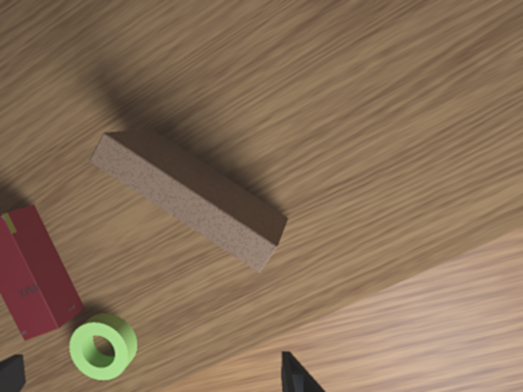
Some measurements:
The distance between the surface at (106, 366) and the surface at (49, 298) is 8.1 cm.
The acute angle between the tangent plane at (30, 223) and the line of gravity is 0 deg.
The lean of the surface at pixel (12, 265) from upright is 90 deg.
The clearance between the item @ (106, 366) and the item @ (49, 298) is 1.1 cm.
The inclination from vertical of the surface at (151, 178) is 90 deg.
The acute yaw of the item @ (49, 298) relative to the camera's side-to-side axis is 67 deg.
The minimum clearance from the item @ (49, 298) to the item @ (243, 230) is 11.3 cm.
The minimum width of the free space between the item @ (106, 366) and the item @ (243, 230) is 14.4 cm.
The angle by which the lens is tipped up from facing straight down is 14 deg.
